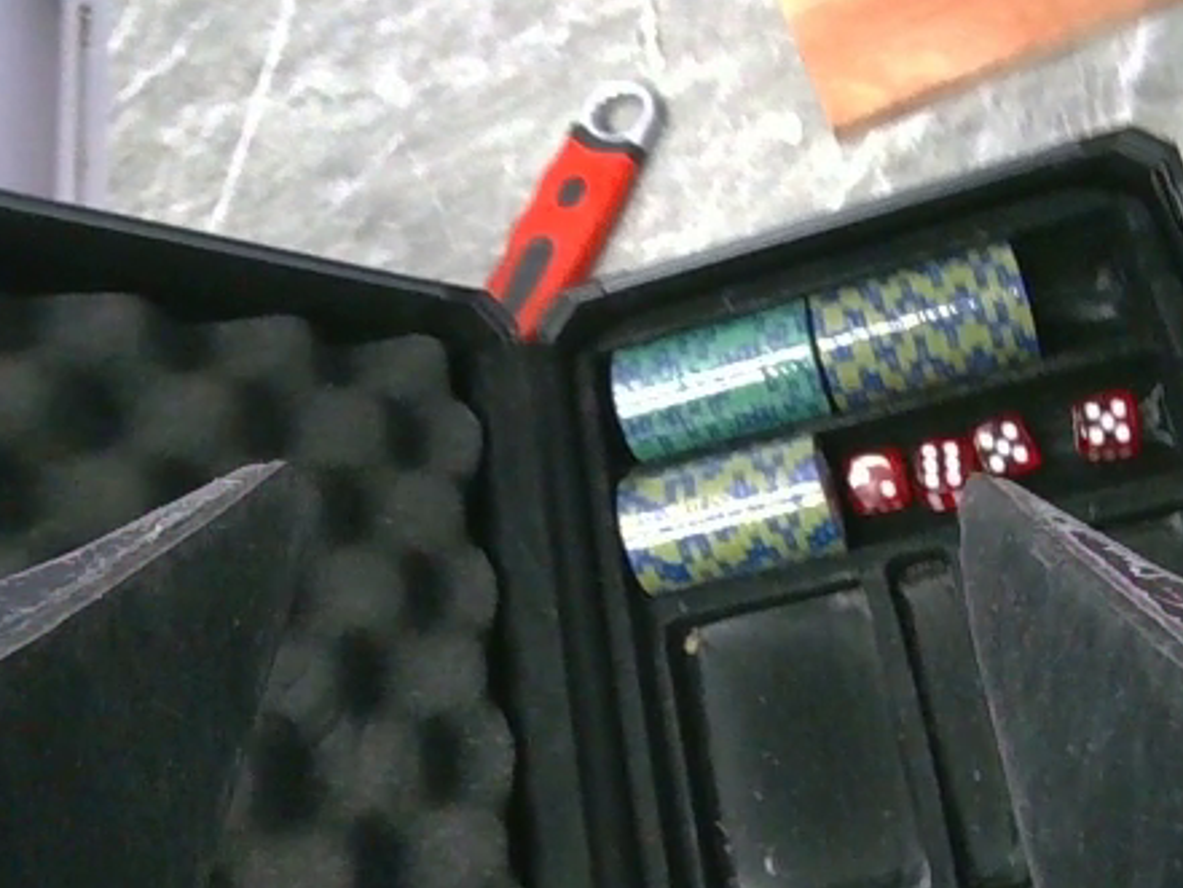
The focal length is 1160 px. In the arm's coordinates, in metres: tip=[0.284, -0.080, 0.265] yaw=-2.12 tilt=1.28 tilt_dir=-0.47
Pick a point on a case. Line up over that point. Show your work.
Case: at (757, 822)
Spot straight below the gripper: (865, 690)
Offset right in the image ≈ -0.037 m
Offset up in the image ≈ -0.039 m
Image right, in the arm's axes = (cos(yaw), sin(yaw)) = (cos(-2.12), sin(-2.12)) = (-0.522, -0.853)
Image up, in the arm's axes = (-sin(yaw), cos(yaw)) = (0.853, -0.522)
Move = offset right · image right + offset up · image up = -0.037 · (-0.522, -0.853) + (-0.039) · (0.853, -0.522) = (-0.014, 0.052) m
Goal = tip + move = (0.284, -0.080) + (-0.014, 0.052) = (0.270, -0.028) m
Distance to move = √((-0.014)² + 0.052²) = 0.054 m
Already lined up (within 0.02 m)? 0.054 ≥ 0.02, so no
